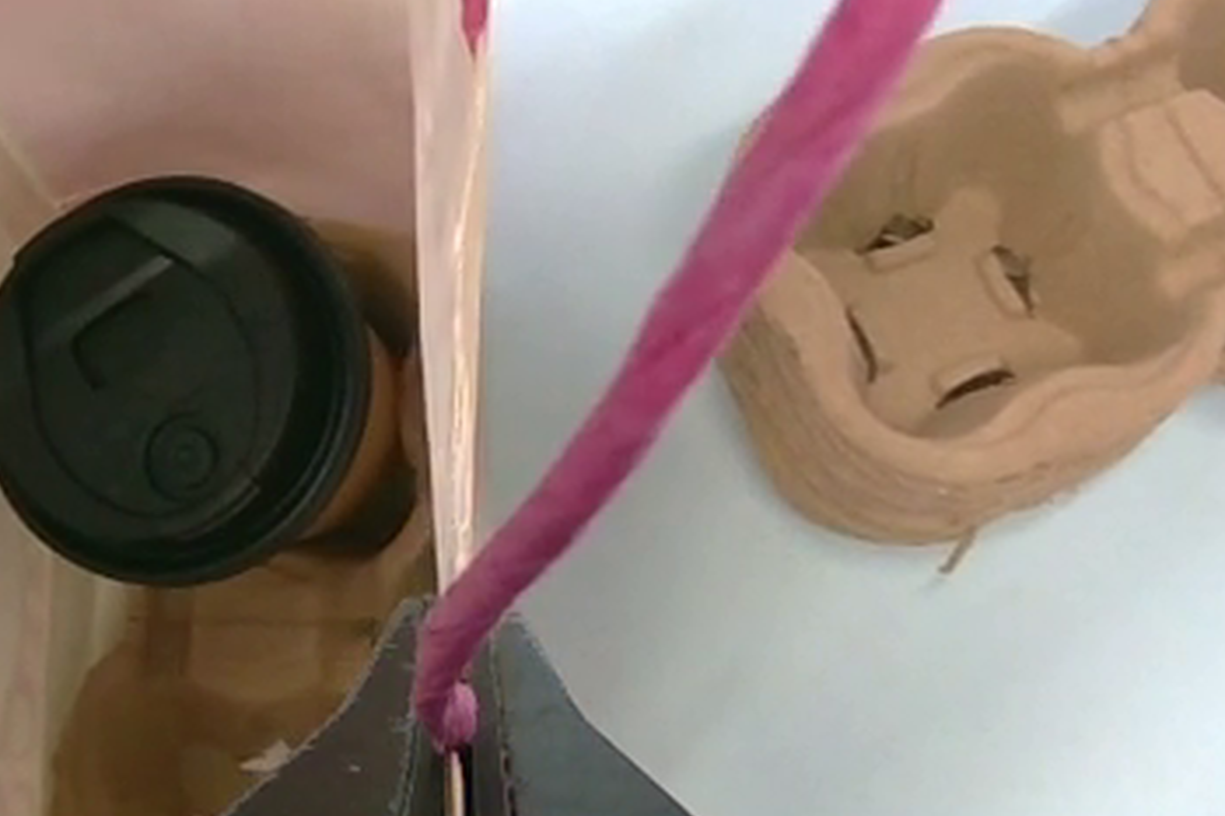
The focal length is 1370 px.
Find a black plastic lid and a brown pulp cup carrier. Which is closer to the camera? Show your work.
Black plastic lid: at (173, 365), depth ≈ 28.8 cm
Brown pulp cup carrier: at (1023, 292), depth ≈ 34.7 cm
Compare the depths: 28.8 < 34.7
Closer to the camera: black plastic lid
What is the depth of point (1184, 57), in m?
0.335
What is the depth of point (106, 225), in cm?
29.3
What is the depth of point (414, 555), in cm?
34.4
